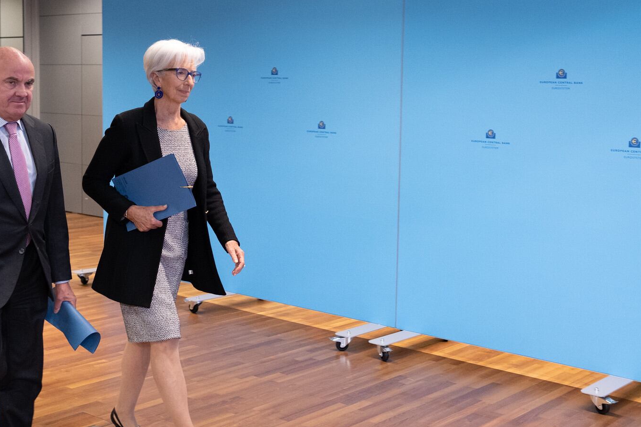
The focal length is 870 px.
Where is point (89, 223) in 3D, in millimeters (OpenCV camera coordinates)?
(-2955, 129, 11135)

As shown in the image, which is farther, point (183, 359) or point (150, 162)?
point (183, 359)

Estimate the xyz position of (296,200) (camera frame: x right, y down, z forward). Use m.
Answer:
(-0.17, -0.09, 6.21)

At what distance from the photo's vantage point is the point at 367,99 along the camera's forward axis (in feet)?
18.8

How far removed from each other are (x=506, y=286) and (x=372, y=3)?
2029mm

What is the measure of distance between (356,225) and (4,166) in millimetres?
3103

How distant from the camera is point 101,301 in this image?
7064mm

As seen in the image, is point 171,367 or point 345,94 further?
point 345,94

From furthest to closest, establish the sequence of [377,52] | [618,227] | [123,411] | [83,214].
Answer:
1. [83,214]
2. [377,52]
3. [618,227]
4. [123,411]

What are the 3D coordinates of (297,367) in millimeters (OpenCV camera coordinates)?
(-139, 944, 5319)

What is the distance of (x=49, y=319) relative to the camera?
3.47m

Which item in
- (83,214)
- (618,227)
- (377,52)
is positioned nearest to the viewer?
(618,227)

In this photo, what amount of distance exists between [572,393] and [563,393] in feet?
0.20

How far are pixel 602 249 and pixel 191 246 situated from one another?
7.77ft

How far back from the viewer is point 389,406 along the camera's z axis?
15.3ft

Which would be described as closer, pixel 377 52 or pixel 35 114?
pixel 377 52

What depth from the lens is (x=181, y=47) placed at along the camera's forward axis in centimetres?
355

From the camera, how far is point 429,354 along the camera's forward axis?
18.7 ft

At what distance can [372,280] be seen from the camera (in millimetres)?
5848

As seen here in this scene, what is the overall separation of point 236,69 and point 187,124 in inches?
111

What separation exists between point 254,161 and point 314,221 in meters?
0.71

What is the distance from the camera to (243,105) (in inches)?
254

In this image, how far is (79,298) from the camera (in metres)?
7.06
